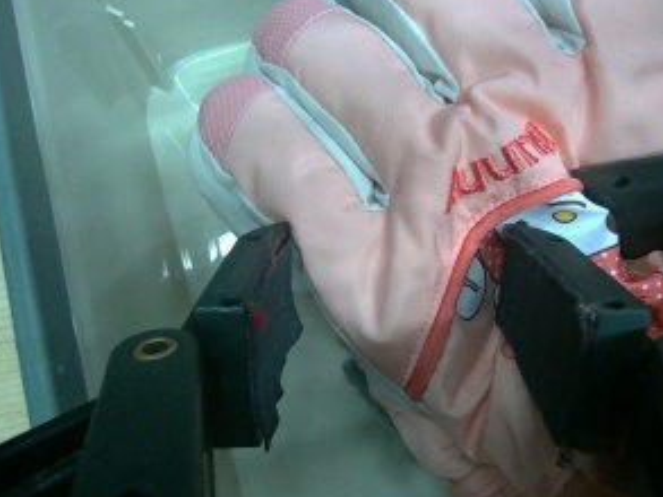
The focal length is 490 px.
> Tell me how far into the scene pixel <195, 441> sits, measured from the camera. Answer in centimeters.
5.3 cm.
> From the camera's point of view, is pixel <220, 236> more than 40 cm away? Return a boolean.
False
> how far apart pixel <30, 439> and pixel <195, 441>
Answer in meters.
0.025 m.
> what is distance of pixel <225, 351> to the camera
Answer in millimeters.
71 mm.
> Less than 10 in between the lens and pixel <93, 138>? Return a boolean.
True
